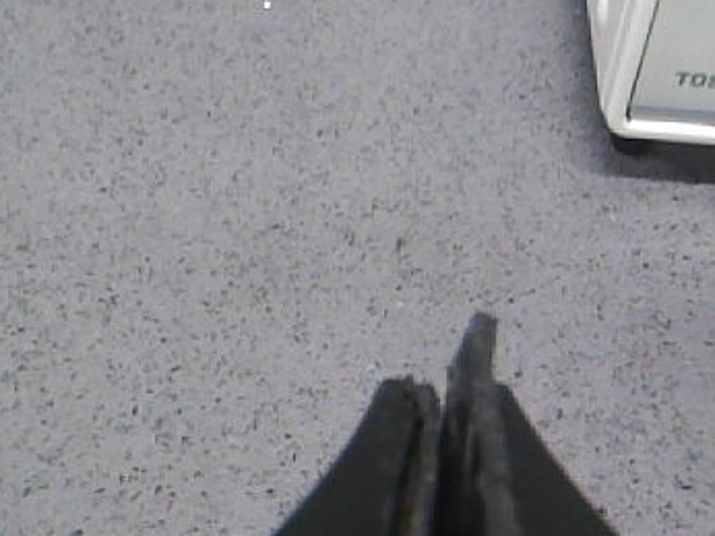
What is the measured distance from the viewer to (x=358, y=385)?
1.110 feet

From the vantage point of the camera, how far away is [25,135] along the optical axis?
0.420 metres

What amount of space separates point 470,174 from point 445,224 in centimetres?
3.2

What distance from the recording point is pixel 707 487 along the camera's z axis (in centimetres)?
31.3

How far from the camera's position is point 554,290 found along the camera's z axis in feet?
1.211

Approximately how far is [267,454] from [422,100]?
0.190 metres

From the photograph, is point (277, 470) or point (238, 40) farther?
point (238, 40)

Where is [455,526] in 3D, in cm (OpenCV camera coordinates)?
(1.0, 2.6, 10.4)

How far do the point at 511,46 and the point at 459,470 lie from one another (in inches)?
15.57

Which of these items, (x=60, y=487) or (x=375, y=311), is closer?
(x=60, y=487)

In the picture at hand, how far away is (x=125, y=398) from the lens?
33.4 centimetres

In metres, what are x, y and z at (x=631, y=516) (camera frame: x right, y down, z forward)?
(0.083, 0.076, 0.306)

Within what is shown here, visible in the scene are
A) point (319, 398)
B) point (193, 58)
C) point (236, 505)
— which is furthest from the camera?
point (193, 58)

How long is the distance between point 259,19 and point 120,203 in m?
0.135

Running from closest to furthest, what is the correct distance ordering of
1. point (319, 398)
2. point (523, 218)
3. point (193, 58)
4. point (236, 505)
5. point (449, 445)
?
point (449, 445), point (236, 505), point (319, 398), point (523, 218), point (193, 58)

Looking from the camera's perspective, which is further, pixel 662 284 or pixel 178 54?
pixel 178 54

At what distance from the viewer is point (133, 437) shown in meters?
0.323

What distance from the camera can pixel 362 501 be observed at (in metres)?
0.091

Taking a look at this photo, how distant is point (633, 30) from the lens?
1.169 ft

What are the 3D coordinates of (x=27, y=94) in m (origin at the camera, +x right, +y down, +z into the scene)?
(-0.137, -0.073, 0.439)

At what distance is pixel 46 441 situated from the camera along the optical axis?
0.323m

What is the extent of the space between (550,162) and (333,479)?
0.337 metres

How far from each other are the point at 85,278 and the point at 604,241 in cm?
19.2
